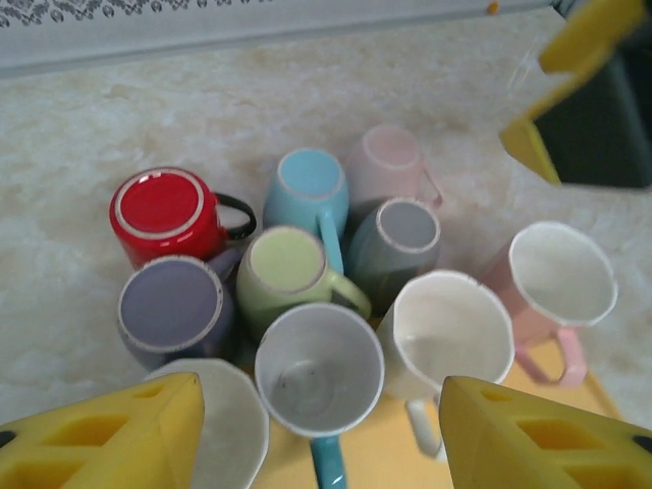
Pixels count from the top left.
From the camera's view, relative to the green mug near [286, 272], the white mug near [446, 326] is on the right.
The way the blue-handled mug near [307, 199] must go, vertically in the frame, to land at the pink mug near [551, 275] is down.
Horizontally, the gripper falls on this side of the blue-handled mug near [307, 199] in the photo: right
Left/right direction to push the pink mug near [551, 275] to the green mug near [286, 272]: left.
